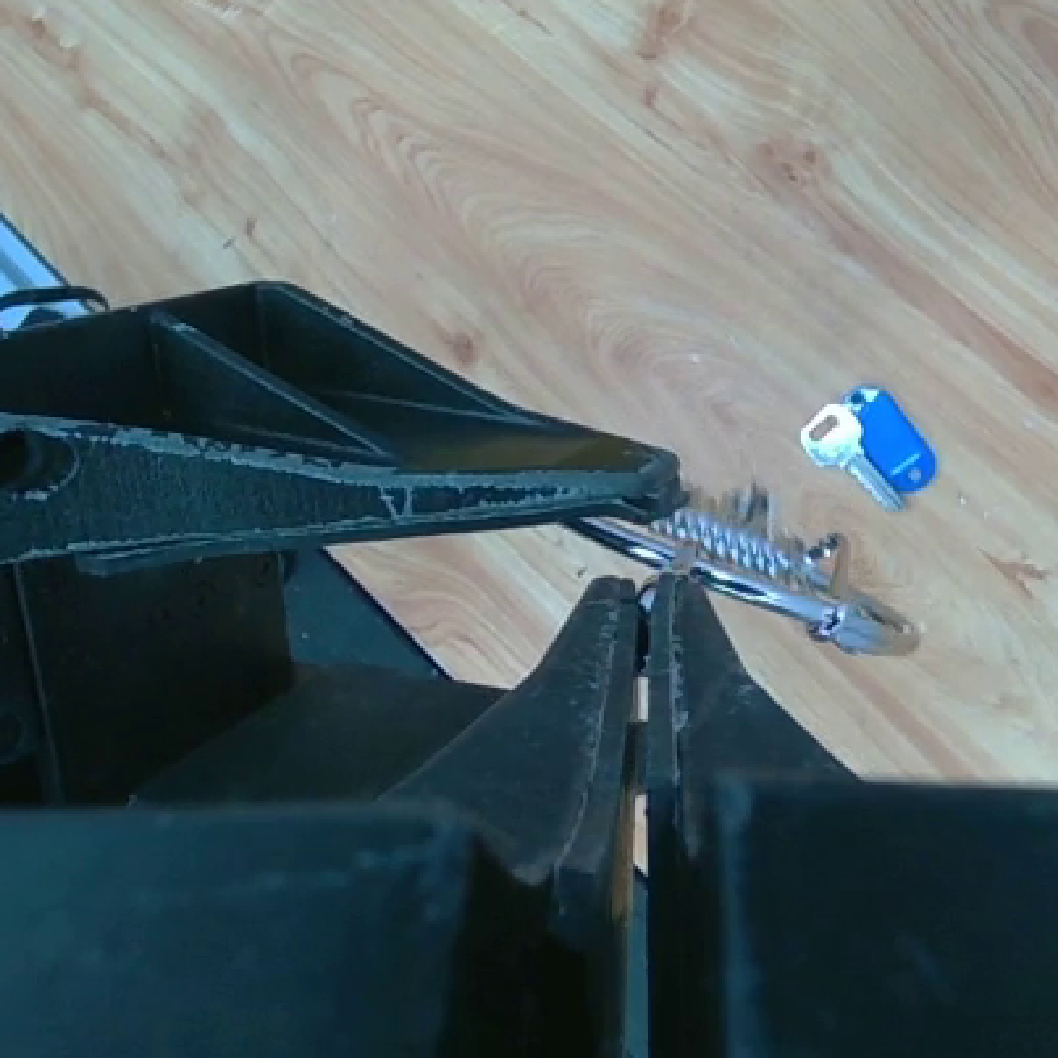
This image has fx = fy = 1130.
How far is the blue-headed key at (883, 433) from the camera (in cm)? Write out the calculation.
True span ≈ 5.0 cm
Edges: (851, 391), (925, 487)
Span in pixels = √((925 − 851)² + (487 − 391)²) = 121 px
Depth = focal length × true span / span in pixels = 1130 × 5.0 / 121 = 46.7 cm
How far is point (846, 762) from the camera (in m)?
0.47
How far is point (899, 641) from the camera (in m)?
0.47
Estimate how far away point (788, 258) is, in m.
0.48
